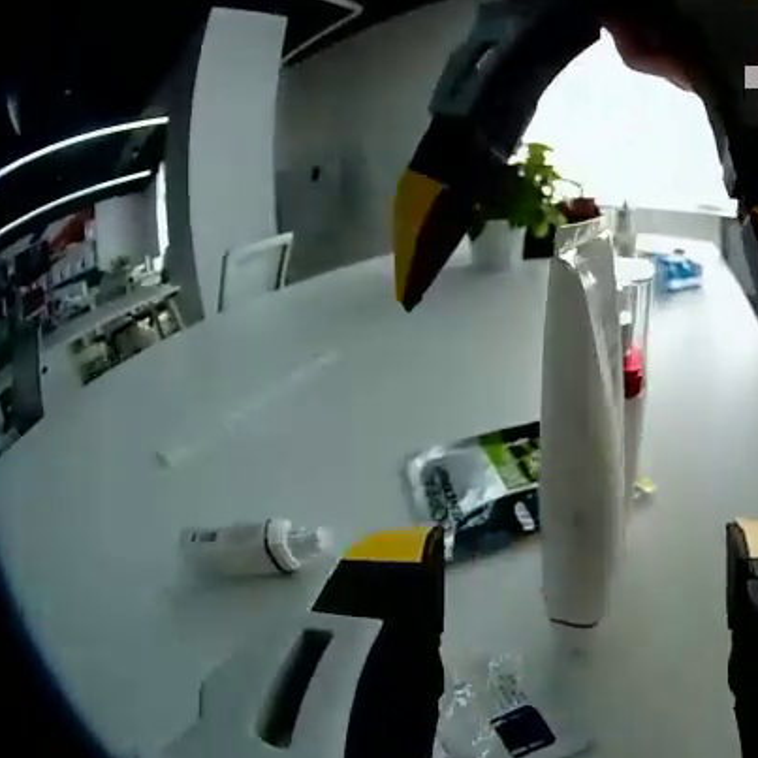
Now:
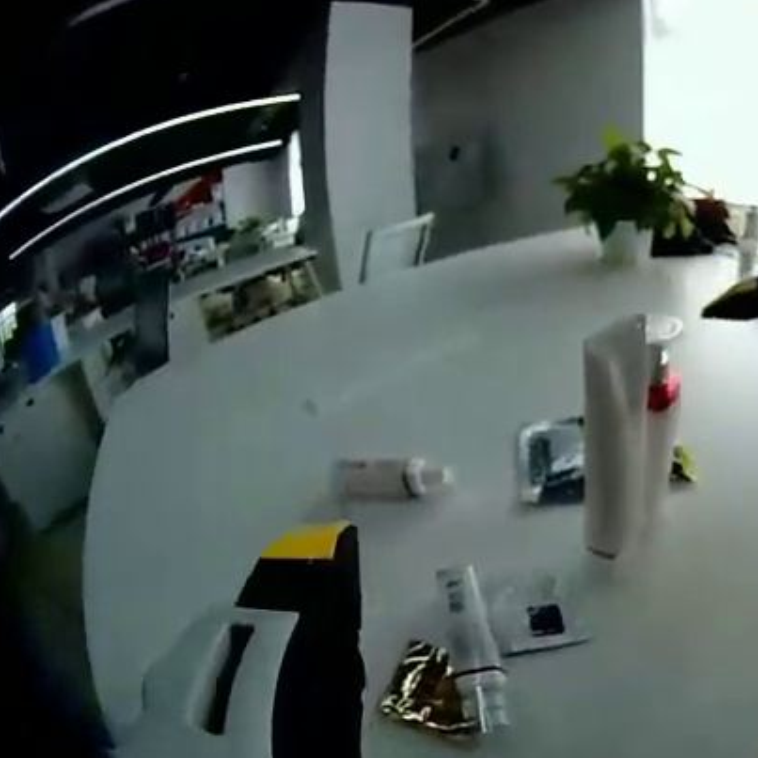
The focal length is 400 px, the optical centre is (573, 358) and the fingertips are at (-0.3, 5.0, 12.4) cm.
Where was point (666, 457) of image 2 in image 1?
[636, 471]
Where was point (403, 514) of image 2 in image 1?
[274, 600]
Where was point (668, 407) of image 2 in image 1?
[638, 392]
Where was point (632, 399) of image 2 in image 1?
[614, 378]
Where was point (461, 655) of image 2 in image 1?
out of view
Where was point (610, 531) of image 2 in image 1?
[588, 586]
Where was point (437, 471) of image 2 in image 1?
[310, 534]
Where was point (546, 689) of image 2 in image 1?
out of view
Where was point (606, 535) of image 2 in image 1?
[582, 593]
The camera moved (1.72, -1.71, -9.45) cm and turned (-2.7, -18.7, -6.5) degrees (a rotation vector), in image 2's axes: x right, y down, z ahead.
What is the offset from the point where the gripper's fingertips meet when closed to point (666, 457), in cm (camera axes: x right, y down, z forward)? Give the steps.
In image 1: (636, 471)
Lens distortion: small
With the camera's turn undone = (636, 471) rotated by (2.7, 18.7, 6.5) degrees = (766, 477)
Parallax in x = 766 - 666 = 100 px
Pixels from centre = 766 - 573 = 193 px
Depth = (focal length * move right - pixels from centre * move ahead) / parallax = (400 * 1.72 - 193 * (-9.45)) / 100 = (688 - (-1823.85)) / 100 = 2511.85 / 100 = 25.1 cm
Right of the camera: about 6.1 cm
Down from the camera: about 6.5 cm
From the fingertips = (right, down, depth) - fingertips = (6.1, 6.5, 25.1) - (-0.3, 5.0, 12.4) = (6.4, 1.5, 12.7) cm
Between the fingers? no
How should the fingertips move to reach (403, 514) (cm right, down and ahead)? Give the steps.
In image 1: (274, 600)
Lens distortion: too large to triangulate
Estimated depth: about 30.2 cm
Right of the camera: about -14.6 cm
Down from the camera: about 13.4 cm
From the fingertips = (right, down, depth) - fingertips = (-14.6, 13.4, 30.2) - (-0.3, 5.0, 12.4) = (-14.3, 8.4, 17.8) cm
Between the fingers? no
